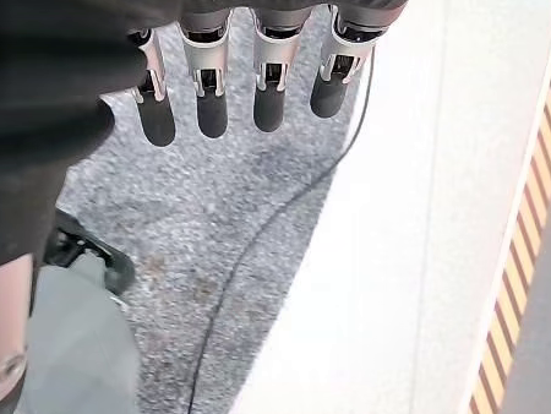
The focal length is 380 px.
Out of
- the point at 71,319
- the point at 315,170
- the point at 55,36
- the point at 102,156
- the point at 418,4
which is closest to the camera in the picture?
the point at 55,36

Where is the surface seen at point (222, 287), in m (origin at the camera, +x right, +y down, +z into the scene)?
(-0.078, 0.119, 0.564)

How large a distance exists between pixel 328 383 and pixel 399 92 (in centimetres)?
52.7

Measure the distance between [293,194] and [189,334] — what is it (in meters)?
0.267

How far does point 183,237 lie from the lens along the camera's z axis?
0.542 m

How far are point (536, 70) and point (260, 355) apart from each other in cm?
85.1

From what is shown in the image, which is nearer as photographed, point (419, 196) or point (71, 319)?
point (71, 319)

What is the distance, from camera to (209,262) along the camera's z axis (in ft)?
1.829

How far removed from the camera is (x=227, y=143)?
0.580 metres

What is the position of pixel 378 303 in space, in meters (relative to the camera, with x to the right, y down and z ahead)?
(0.177, 0.167, 0.689)

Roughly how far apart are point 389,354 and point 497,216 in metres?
0.366

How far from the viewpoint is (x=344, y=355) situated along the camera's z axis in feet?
2.138

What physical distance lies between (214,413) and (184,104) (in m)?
0.449

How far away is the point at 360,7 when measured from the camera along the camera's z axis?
0.348 feet

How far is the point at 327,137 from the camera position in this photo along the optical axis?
66.0 cm

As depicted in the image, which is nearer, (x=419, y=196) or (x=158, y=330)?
(x=158, y=330)

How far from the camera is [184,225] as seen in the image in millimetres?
543

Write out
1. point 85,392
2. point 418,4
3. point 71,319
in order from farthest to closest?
point 418,4
point 71,319
point 85,392

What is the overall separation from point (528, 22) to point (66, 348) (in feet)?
3.547

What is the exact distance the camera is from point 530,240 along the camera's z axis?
2.805 ft

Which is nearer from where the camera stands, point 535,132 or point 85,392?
point 85,392

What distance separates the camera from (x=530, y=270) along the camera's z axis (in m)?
0.848

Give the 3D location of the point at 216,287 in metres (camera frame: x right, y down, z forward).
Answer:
(-0.087, 0.119, 0.560)
